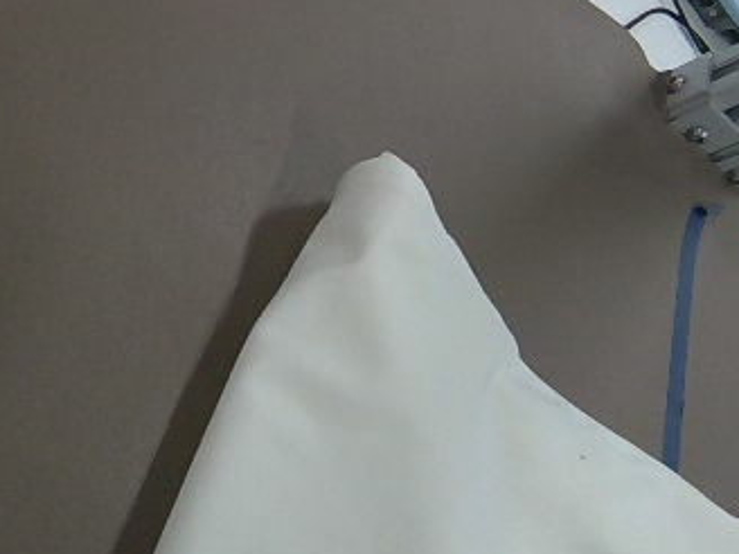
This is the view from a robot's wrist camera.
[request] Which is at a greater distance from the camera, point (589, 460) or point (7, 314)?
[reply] Point (589, 460), it's more distant.
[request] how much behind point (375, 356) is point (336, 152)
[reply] About 51 millimeters further away.
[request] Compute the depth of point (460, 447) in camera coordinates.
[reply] Estimated at 332 millimeters.
